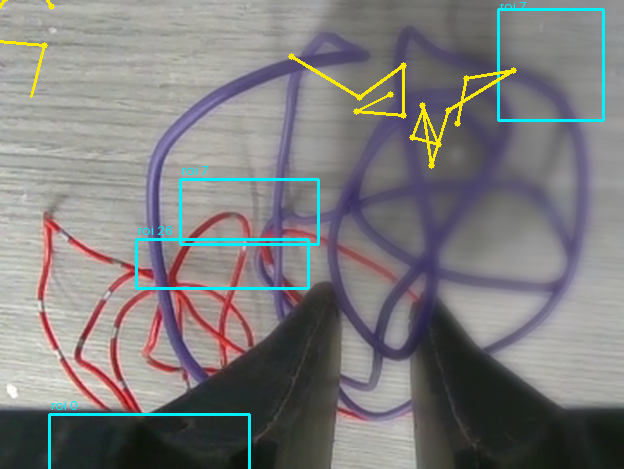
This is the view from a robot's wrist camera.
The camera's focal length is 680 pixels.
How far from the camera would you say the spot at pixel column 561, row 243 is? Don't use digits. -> Fifteen centimetres
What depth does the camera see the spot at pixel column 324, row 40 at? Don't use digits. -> Fourteen centimetres
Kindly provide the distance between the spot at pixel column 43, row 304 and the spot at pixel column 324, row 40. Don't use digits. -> Twelve centimetres
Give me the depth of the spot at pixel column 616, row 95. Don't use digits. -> Thirteen centimetres
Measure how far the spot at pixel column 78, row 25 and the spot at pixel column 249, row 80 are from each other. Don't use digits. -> Four centimetres
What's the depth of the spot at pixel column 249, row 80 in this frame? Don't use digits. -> Fifteen centimetres
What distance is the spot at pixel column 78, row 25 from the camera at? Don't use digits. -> Fifteen centimetres
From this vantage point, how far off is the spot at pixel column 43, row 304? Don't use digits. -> Twenty-one centimetres
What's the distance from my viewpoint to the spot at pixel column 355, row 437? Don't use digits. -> Twenty centimetres
